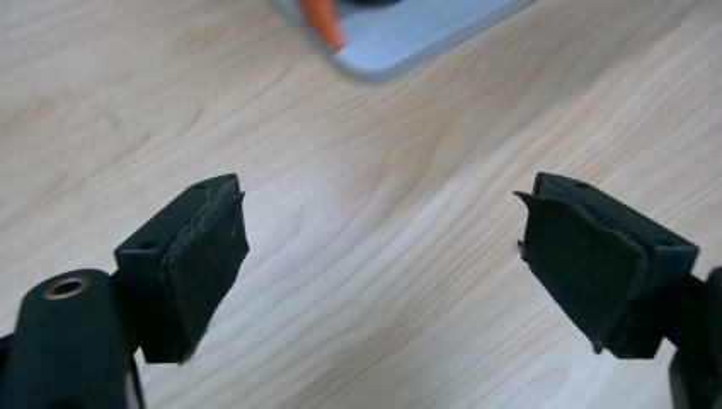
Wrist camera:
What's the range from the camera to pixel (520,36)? 26.0 centimetres
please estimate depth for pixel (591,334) 8.1 centimetres
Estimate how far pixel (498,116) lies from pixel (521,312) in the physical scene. 11.7 centimetres
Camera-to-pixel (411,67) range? 24.3 centimetres
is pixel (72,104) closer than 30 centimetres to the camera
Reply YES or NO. YES
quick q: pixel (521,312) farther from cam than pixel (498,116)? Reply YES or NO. NO
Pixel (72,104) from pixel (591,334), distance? 29.0 centimetres
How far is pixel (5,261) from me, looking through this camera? 18.0 centimetres
